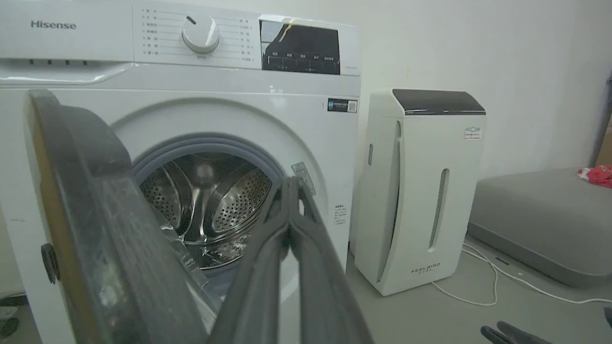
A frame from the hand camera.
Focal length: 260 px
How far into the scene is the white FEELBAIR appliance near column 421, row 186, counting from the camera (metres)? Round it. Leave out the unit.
0.85
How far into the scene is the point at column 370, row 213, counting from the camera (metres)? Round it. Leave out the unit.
0.97
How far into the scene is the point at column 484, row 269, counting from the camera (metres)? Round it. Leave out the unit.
1.19
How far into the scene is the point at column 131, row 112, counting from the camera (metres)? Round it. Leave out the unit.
0.38
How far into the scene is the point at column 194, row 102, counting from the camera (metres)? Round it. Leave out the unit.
0.41
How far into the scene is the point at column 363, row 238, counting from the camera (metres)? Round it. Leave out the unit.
1.03
